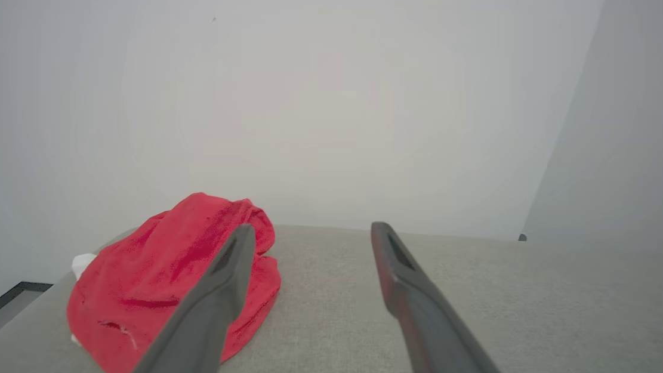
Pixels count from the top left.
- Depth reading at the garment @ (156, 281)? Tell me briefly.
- It's 262 mm away.
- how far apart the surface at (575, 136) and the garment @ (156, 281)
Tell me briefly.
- My estimate is 849 mm.
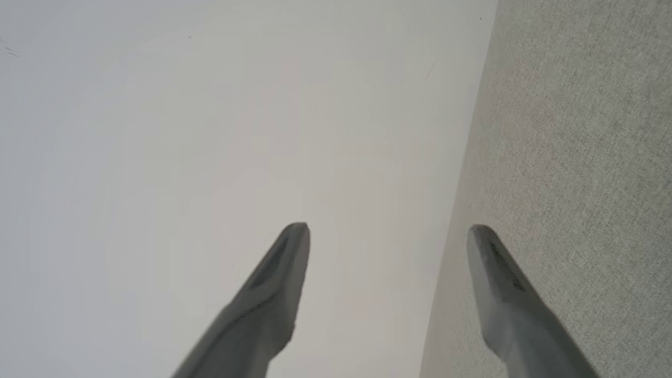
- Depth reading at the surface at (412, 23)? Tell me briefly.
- It's 547 mm away.
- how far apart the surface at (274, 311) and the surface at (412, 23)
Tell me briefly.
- My estimate is 542 mm.
